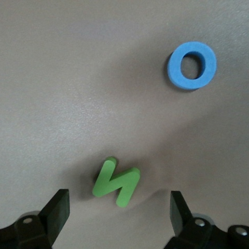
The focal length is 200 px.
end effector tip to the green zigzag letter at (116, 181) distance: 2.3 cm
